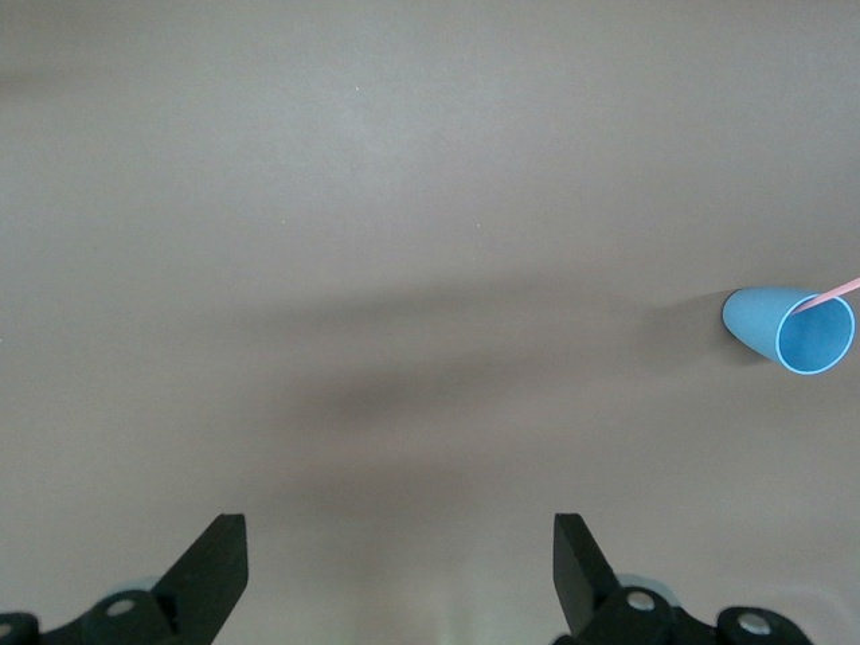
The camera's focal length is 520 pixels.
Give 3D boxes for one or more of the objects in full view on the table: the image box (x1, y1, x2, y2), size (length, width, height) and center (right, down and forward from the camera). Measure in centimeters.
blue plastic cup: [723, 288, 855, 375], [8.0, 7.5, 9.5], [35.4, -0.1, 52.5] cm

